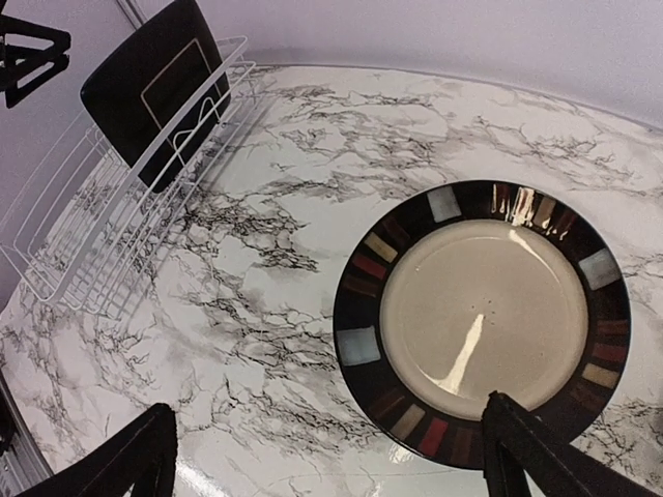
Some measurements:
If the gripper were to line up with the plate seen at (482, 289), would it shift left or right?
Hmm, right.

Find the distance between the plate seen at (482, 289) and the camera.
It's about 25.0 cm away.

Do you need to move left to be aligned with the dish rack seen at (86, 245)? Return a boolean.
True

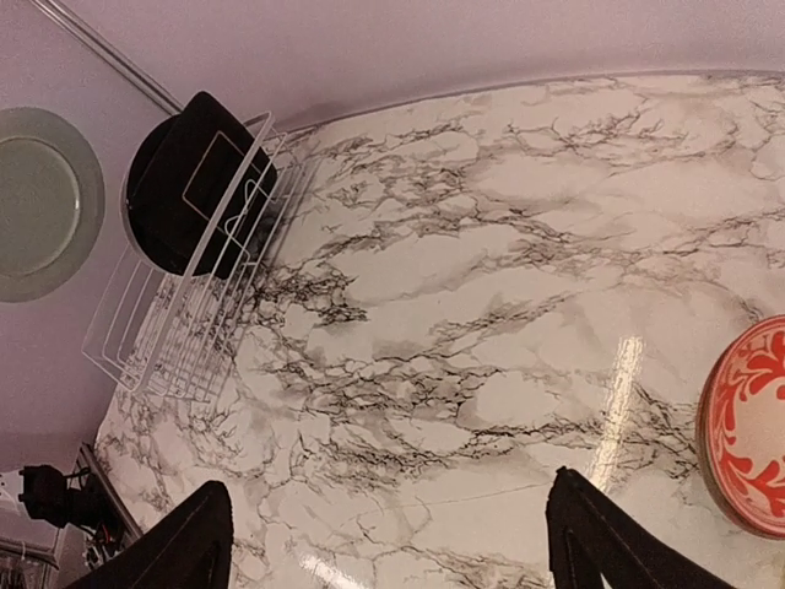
If the gripper were to line up with the rack seen at (164, 334), would it shift left or right?
Hmm, left.

Find the distance between the rack seen at (164, 334) and the camera.
It's about 43.2 cm away.

Do you need to move left to be aligned with the bowl seen at (740, 423)? Return a boolean.
False

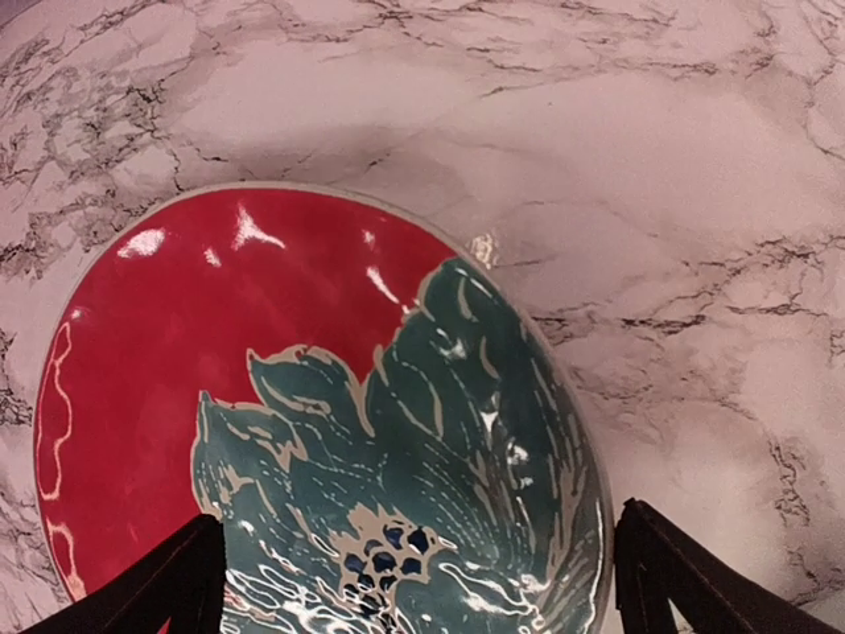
If the gripper were to line up with the plate seen at (280, 359), would it shift left or right?
Hmm, left.

Find the distance between the plate seen at (280, 359) and the camera.
It's about 13.2 cm away.

